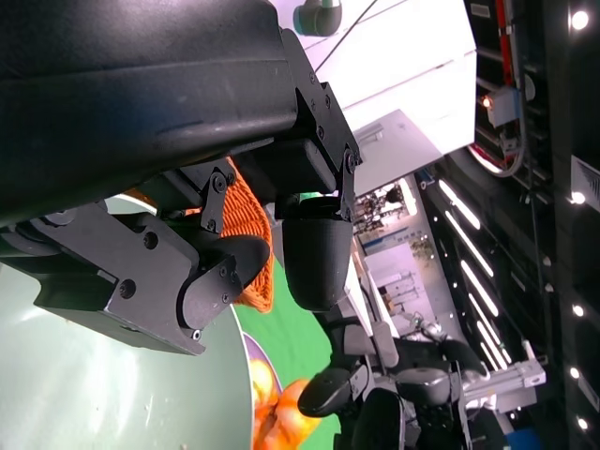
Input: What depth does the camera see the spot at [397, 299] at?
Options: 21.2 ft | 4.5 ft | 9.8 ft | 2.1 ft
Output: 21.2 ft
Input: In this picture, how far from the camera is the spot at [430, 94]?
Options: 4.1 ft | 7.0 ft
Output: 7.0 ft
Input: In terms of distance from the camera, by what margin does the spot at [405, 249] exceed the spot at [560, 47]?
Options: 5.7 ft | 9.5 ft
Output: 9.5 ft
